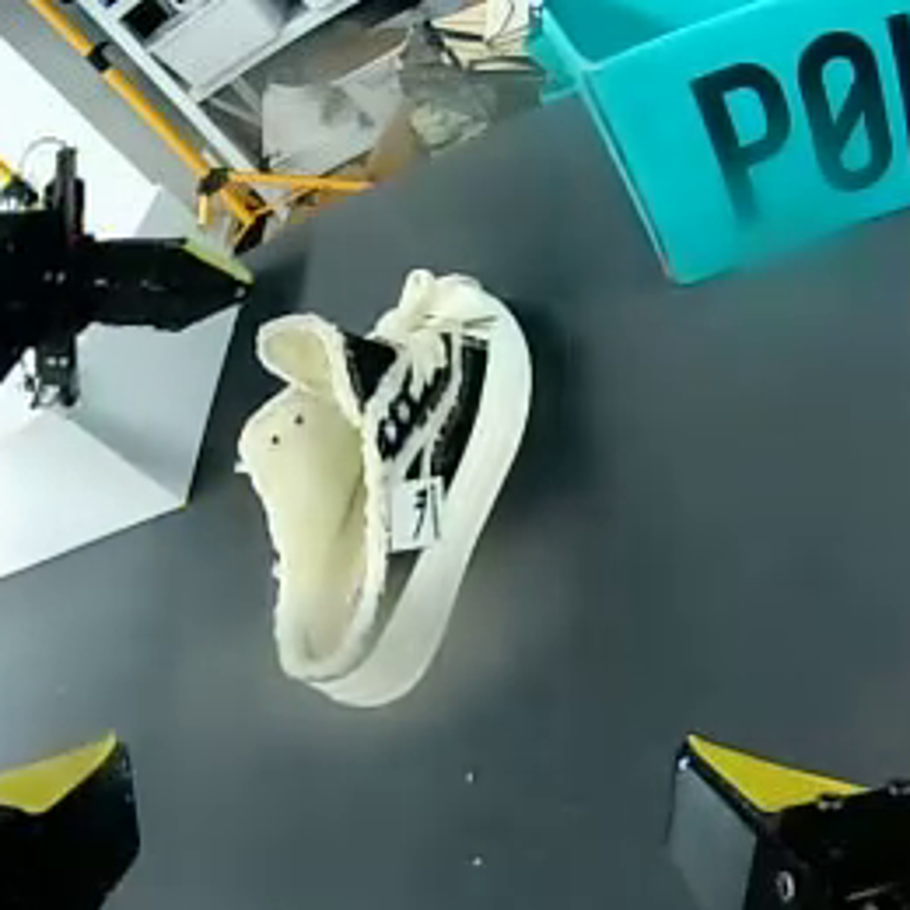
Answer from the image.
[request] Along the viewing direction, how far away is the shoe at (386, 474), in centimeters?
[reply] 34.0 centimeters
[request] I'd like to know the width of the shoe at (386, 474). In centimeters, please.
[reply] 13.9 centimeters
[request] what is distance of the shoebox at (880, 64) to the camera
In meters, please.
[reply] 0.272 meters
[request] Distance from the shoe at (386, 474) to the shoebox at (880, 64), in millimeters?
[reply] 337 millimeters
